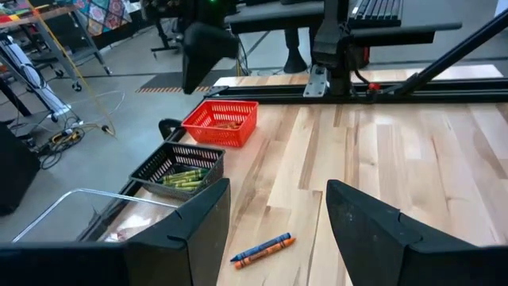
Q1. What's the along-axis gap between the gripper tips and the orange crayon seen at (284, 243)? Round it.
A1. 20cm

Q2. How far to go forward till I'm level with the blue crayon seen at (249, 253)? Round it.
A2. 19cm

Q3. How far do I need to slide sideways to line up with the orange crayon seen at (284, 243)? Round it.
A3. 3cm to the right

Q4. What's the horizontal offset of the blue crayon seen at (249, 253) from the tool tip in this view? Round it.
A4. 2cm to the left

Q5. Is it an upward or downward move in the gripper's image to point at the orange crayon seen at (284, 243)?
A5. Down

